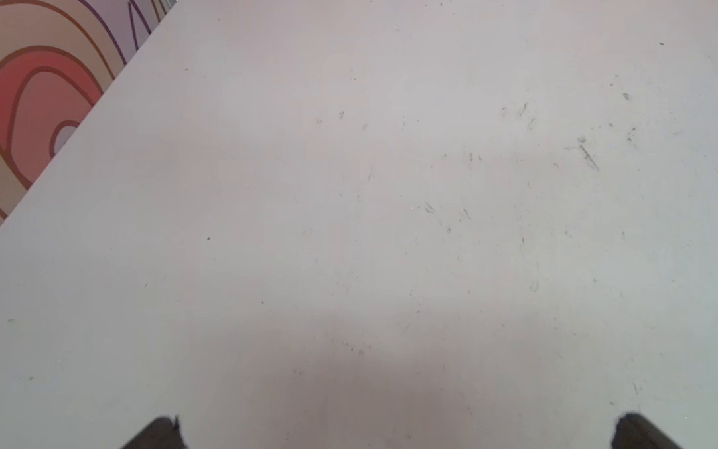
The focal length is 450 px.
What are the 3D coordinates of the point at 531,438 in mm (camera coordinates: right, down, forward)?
(60, 68, 154)

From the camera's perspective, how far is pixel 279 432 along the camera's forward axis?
0.559 feet

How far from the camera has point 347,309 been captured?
19.3cm

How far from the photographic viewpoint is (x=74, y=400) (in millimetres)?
192

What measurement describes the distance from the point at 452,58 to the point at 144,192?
0.652 feet

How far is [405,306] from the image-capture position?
0.622ft

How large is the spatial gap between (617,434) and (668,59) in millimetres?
248

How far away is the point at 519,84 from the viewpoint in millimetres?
258

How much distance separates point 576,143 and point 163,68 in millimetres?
280

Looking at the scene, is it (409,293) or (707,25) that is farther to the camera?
(707,25)

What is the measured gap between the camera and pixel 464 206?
213 millimetres

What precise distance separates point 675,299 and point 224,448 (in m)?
0.181

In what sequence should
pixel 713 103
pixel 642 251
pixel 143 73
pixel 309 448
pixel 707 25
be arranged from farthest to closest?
pixel 143 73, pixel 707 25, pixel 713 103, pixel 642 251, pixel 309 448

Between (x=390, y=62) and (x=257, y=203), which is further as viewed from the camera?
(x=390, y=62)

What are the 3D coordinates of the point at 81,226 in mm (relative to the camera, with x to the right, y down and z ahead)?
(-145, 0, 248)

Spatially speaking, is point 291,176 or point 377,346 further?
point 291,176

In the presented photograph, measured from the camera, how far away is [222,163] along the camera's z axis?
0.258 m

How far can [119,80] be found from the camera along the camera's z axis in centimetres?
32.5

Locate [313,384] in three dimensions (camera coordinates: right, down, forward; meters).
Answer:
(-0.017, 0.057, 0.178)

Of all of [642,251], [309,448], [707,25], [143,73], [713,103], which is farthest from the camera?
[143,73]

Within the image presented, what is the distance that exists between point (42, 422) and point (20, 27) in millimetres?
256

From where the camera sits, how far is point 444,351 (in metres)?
0.176

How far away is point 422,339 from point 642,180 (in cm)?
13.1
